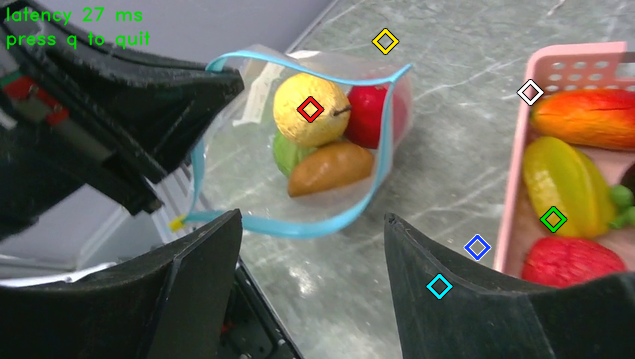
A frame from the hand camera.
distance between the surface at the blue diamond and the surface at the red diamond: 21.5 centimeters
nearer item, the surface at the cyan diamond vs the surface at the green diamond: the surface at the cyan diamond
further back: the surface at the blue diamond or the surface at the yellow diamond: the surface at the yellow diamond
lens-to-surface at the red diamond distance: 27.9 centimeters
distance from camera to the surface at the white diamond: 27.5 centimeters
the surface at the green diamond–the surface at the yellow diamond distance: 32.1 centimeters
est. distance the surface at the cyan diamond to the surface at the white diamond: 26.7 centimeters
